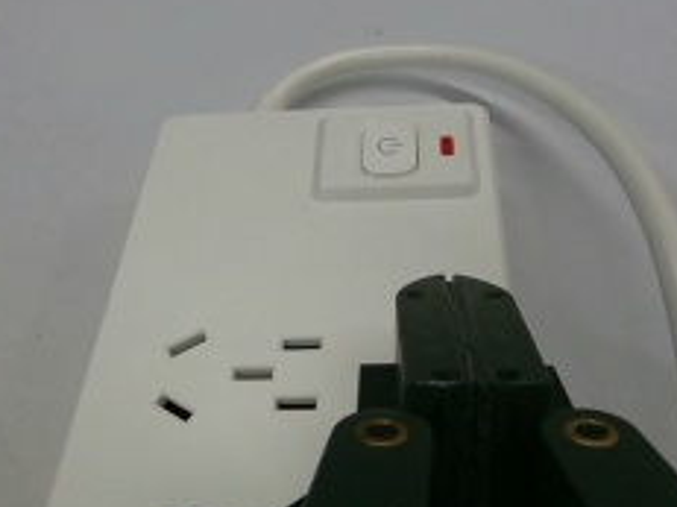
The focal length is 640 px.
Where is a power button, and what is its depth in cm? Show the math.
Pixel: (388, 142)
Edge pixels: (364, 147), (417, 147)
Size in pixels = 417 − 364 = 53 px
Real size ≈ 1.2 cm
Depth = focal length × real size ÷ size in pixels = 640 × 1.2 ÷ 53 = 14.5 cm
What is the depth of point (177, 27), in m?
0.229
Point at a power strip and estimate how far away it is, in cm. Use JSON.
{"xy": [312, 206], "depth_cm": 14.5}
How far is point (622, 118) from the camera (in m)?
0.191
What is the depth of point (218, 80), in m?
0.211
